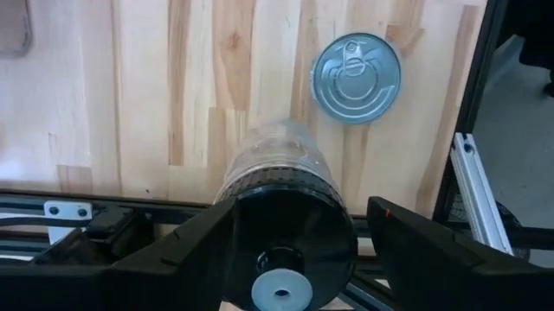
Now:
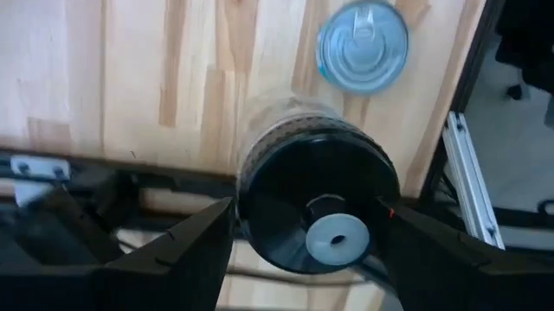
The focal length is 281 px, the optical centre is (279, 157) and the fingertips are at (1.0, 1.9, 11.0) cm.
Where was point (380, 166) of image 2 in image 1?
[336, 220]
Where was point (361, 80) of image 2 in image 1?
[356, 111]
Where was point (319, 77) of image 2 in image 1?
[316, 108]
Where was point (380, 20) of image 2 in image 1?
[369, 51]
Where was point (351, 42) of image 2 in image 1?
[342, 75]
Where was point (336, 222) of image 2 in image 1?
[278, 278]
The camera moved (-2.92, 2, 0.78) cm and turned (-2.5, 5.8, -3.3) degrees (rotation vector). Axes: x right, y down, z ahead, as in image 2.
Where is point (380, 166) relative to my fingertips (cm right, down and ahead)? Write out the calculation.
Match in image 1: (336, 220)
Lens distortion: small
With the camera's turn undone = (336, 220) rotated by (2.5, -5.8, 3.3) degrees = (303, 209)
Parallax in x = 303 − 380 = -77 px
Pixels from centre = 303 − 279 = 24 px
Depth = (focal length × move right − pixels from centre × move ahead) ÷ parallax = (281 × (-2.92) − 24 × 0.78) ÷ (-77) = (-820.52 − 18.72) ÷ (-77) = -839.24 ÷ (-77) = 10.9 cm
Right of the camera = (x − centre x) × depth ÷ focal length = (380 − 279) × 10.9 ÷ 281 = 3.9 cm
Down from the camera = (y − centre y) × depth ÷ focal length = (166 − 157) × 10.9 ÷ 281 = 0.3 cm
Offset = (right, down, depth) − fingertips = (3.9, 0.3, 10.9) − (1.0, 1.9, 11.0) = (2.9, -1.6, -0.1) cm
Would closing now pinch that exact spot? maybe
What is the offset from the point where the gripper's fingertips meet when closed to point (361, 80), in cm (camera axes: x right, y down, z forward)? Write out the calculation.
Match in image 1: (356, 111)
Lens distortion: small
With the camera's turn undone = (356, 111) rotated by (2.5, -5.8, 3.3) degrees = (329, 103)
Parallax in x = 329 − 361 = -32 px
Pixels from centre = 329 − 279 = 50 px
Depth = (focal length × move right − pixels from centre × move ahead) ÷ parallax = (281 × (-2.92) − 50 × 0.78) ÷ (-32) = (-820.52 − 39) ÷ (-32) = -859.52 ÷ (-32) = 26.9 cm
Right of the camera = (x − centre x) × depth ÷ focal length = (361 − 279) × 26.9 ÷ 281 = 7.8 cm
Down from the camera = (y − centre y) × depth ÷ focal length = (80 − 157) × 26.9 ÷ 281 = -7.4 cm
Offset = (right, down, depth) − fingertips = (7.8, -7.4, 26.9) − (1.0, 1.9, 11.0) = (6.8, -9.3, 15.9) cm
Would closing now pinch that exact spot? no
